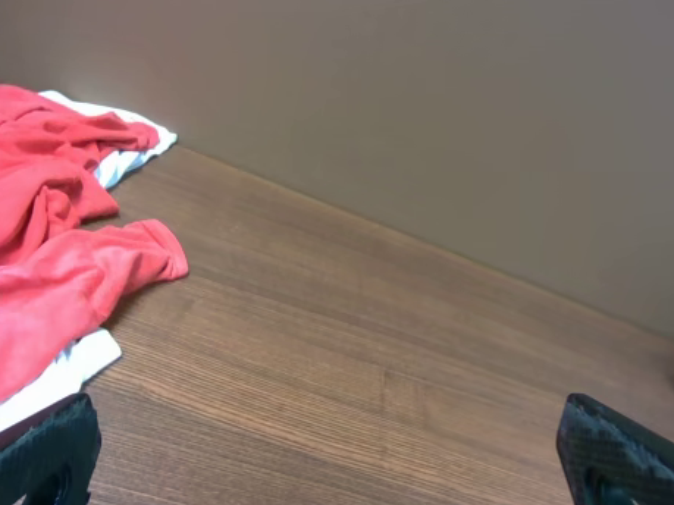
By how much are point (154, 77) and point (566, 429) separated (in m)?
0.592

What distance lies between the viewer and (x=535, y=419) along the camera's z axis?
0.416 meters

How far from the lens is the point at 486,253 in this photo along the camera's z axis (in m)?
0.649

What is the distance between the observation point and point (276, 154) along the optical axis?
60.1 centimetres

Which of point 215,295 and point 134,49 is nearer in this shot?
point 215,295

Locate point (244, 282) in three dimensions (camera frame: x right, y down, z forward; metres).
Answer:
(-0.081, 0.026, 0.417)

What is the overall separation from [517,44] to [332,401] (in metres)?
0.419

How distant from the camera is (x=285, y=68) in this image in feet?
1.788

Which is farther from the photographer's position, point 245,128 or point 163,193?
point 245,128

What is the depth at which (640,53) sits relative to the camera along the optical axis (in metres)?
0.502

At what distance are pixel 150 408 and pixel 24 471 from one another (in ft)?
0.732

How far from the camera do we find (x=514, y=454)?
36.8 centimetres

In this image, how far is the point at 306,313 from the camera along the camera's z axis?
1.359 ft

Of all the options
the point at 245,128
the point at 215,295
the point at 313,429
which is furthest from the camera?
the point at 245,128

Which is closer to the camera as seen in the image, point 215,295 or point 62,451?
point 62,451

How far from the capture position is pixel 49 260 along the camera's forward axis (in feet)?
1.010

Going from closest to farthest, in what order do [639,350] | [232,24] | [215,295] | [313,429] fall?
[313,429], [215,295], [232,24], [639,350]

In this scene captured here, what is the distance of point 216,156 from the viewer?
0.610m

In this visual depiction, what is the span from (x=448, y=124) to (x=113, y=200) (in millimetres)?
374

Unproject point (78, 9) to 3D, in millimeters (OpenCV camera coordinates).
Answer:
(-293, -276, 530)

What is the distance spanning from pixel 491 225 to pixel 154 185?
0.415 metres

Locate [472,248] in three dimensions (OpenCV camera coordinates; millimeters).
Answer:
(182, -5, 647)

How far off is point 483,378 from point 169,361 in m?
0.278
